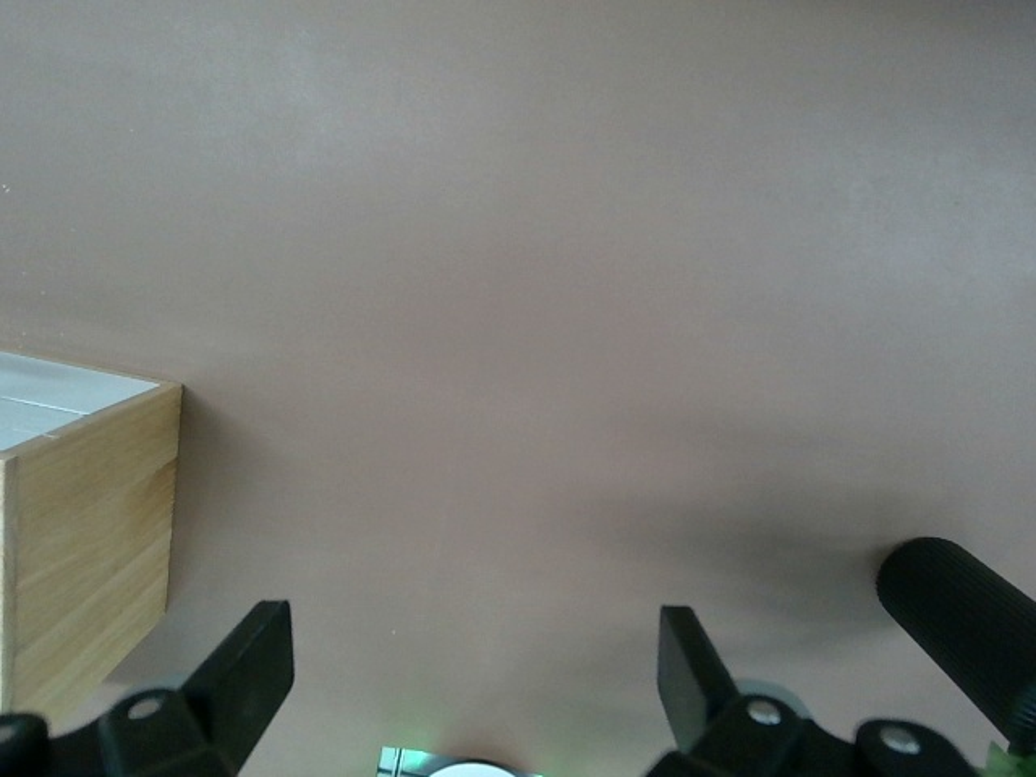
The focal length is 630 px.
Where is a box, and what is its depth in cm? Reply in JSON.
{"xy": [88, 436], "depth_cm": 46.1}
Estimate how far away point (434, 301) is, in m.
0.564
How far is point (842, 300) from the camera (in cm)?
56.0
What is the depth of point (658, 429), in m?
0.592
